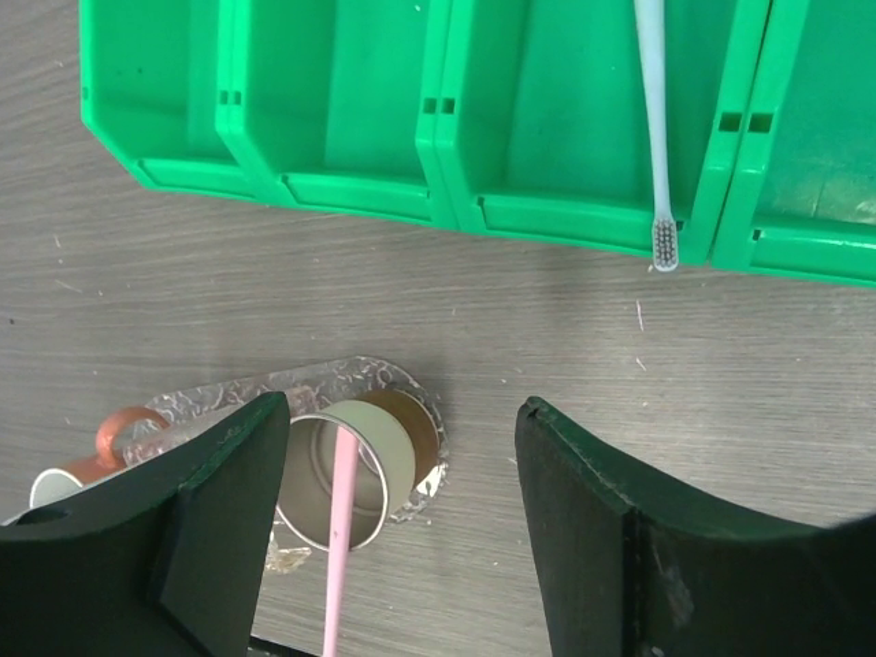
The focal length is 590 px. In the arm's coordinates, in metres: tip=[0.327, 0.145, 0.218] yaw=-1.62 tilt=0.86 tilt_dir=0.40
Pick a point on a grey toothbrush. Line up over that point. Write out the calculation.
Grey toothbrush: pixel (668, 249)
Going straight down, the gripper lands at: (568, 328)
Offset right in the picture ≈ 0.053 m
Offset up in the picture ≈ 0.042 m
Picture right, in the arm's axes = (cos(yaw), sin(yaw)) = (cos(-1.62), sin(-1.62)) = (-0.049, -0.999)
Picture up, in the arm's axes = (-sin(yaw), cos(yaw)) = (0.999, -0.049)
Move = offset right × picture right + offset up × picture up = 0.053 × (-0.049, -0.999) + 0.042 × (0.999, -0.049) = (0.039, -0.055) m
Target = tip + move = (0.327, 0.145) + (0.039, -0.055) = (0.366, 0.090) m
Distance to move = √(0.039² + (-0.055)²) = 0.067 m
Lined up before the move (within 0.02 m)? 0.067 ≥ 0.02, so no
